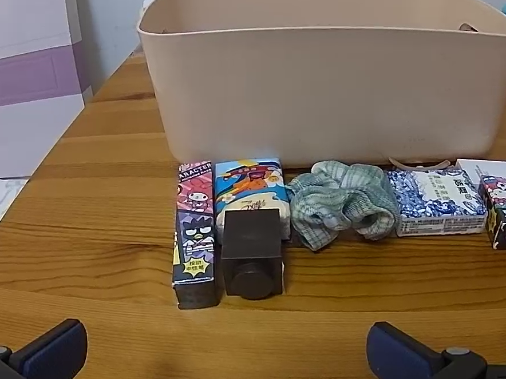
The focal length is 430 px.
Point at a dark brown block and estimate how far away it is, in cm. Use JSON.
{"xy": [252, 258], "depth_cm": 22.6}
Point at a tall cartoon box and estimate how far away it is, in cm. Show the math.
Location: (195, 230)
Endpoints: (175, 237), (214, 235)
Span in pixels = √((214 - 175)² + (237 - 235)²) = 39 px
True span ≈ 2.4 cm
Distance = focal length × true span / span in pixels = 430 × 2.4 / 39 = 26.5 cm
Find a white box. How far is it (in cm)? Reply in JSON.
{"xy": [497, 172], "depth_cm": 28.7}
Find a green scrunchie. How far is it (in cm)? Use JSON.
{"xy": [343, 204], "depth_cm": 22.9}
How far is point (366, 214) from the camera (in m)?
0.232
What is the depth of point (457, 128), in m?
0.292
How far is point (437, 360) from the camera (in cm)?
9.6
